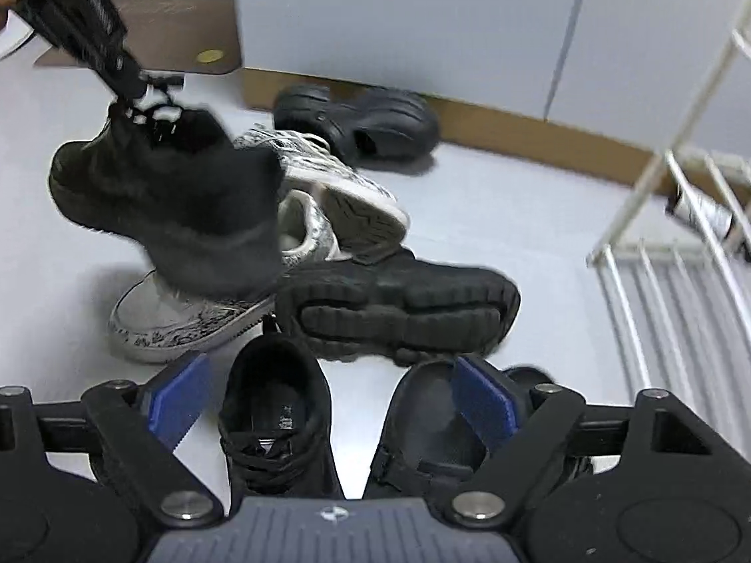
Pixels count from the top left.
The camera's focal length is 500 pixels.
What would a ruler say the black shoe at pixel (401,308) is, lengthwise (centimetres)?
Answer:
25.6 centimetres
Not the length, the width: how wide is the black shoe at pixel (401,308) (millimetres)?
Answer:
125 millimetres
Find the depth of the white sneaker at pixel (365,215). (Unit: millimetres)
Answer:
585 millimetres
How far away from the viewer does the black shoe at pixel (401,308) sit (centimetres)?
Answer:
50.8 centimetres
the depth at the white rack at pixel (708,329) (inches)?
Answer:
22.3 inches
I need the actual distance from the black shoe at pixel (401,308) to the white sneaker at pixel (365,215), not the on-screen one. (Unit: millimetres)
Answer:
131 millimetres
